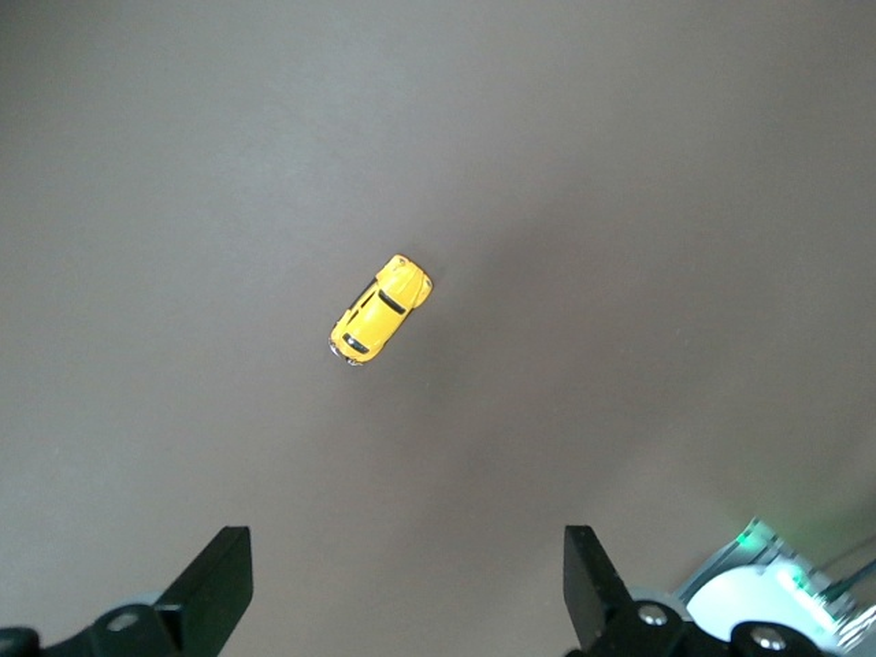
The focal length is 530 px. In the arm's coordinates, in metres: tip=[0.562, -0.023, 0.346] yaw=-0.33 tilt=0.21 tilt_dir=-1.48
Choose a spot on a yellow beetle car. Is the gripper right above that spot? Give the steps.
Yellow beetle car: pixel (400, 288)
Where the gripper would land: (397, 303)
Gap right in the picture ≈ 0.003 m
Gap up in the picture ≈ 0.013 m
Picture right, in the arm's axes = (cos(yaw), sin(yaw)) = (cos(-0.33), sin(-0.33)) = (0.946, -0.324)
Picture up, in the arm's axes = (-sin(yaw), cos(yaw)) = (0.324, 0.946)
Move = gap right × picture right + gap up × picture up = 0.003 × (0.946, -0.324) + 0.013 × (0.324, 0.946) = (0.007, 0.011) m
New position = tip + move = (0.562, -0.023) + (0.007, 0.011) = (0.569, -0.012) m
Length of the move = √(0.007² + 0.011²) = 0.013 m
Lined up (within 0.02 m)? 0.013 < 0.02, so yes
